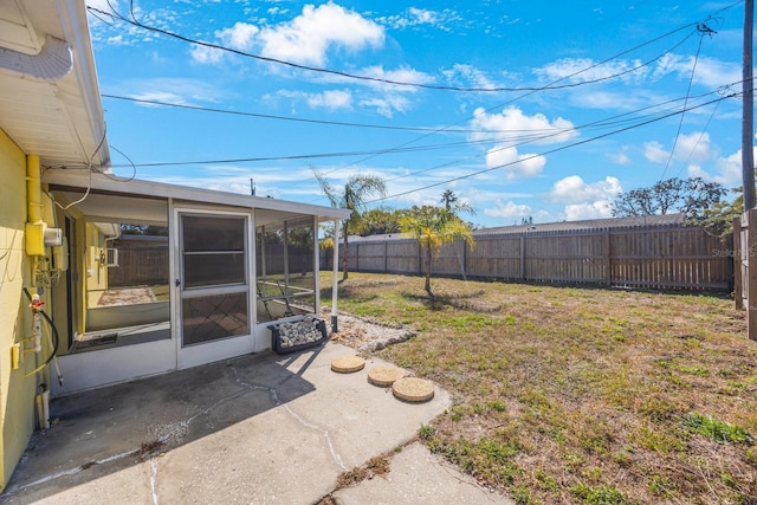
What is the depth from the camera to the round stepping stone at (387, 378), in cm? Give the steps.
Opposite edges: (368, 371), (406, 375)
Physical span across the line of sight ~ 41.4 cm
Apparent span = sqrt((406 - 368)**2 + (375 - 371)**2) = 38 px
Focal length ~ 320 px
Distance = focal length * physical span / apparent span = 320 * 41.4 / 38 = 348.6 cm
